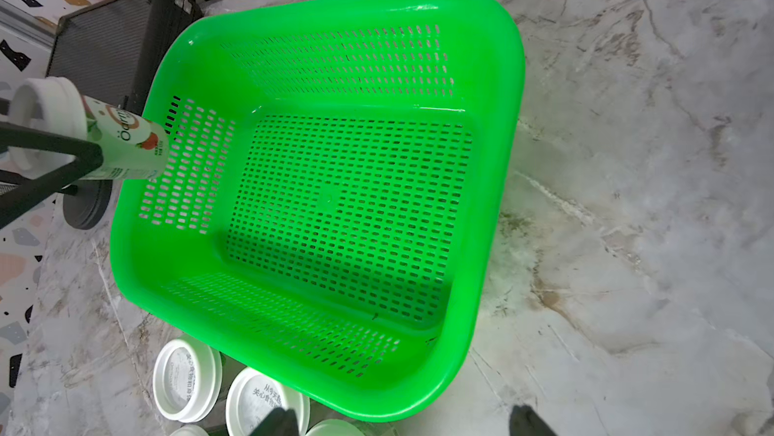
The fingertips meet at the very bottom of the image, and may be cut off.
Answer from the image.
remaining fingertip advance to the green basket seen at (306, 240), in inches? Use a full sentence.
The along-axis distance from the fingertips to the green basket seen at (306, 240) works out to 9.8 in.

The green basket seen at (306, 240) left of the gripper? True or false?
true

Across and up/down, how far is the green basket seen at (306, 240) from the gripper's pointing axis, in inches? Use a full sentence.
Aligning the claw with the green basket seen at (306, 240) in the end effector's frame takes 4.1 in left and 3.0 in down.

